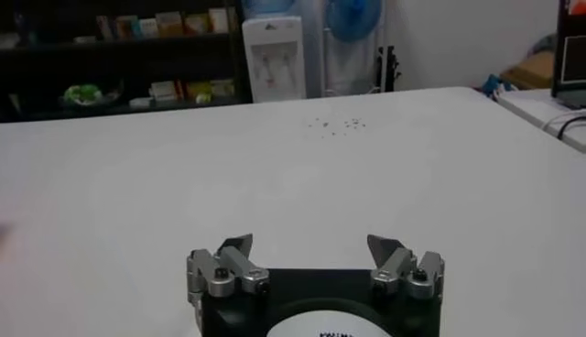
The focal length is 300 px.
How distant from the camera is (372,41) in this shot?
181.6 centimetres

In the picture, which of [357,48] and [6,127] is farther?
[357,48]

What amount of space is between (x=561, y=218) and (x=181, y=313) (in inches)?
15.03

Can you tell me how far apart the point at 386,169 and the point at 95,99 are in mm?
1909

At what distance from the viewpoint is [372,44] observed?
1.82 m

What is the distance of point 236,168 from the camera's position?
453mm

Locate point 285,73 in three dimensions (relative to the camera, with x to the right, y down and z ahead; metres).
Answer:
(-0.059, -0.515, 1.592)

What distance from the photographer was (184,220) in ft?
1.18

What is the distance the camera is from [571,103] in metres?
0.52

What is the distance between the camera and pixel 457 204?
0.34 metres

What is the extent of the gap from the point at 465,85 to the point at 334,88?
0.84 metres

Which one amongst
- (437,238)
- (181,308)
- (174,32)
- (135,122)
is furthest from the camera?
(174,32)

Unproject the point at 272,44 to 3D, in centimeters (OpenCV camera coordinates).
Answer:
(-11.9, -63.1, 149.9)

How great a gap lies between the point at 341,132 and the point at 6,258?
0.47 m

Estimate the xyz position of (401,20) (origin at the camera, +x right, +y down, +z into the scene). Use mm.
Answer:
(610, -876, 1748)

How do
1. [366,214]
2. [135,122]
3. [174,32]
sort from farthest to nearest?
1. [174,32]
2. [135,122]
3. [366,214]

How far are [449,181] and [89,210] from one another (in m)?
0.46

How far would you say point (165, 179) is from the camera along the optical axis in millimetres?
444

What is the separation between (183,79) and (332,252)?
1945 millimetres

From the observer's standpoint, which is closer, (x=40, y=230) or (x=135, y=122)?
(x=40, y=230)

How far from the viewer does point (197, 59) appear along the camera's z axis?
6.202 feet

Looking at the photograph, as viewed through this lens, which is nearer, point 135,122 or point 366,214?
point 366,214

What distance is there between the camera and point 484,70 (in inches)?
74.12
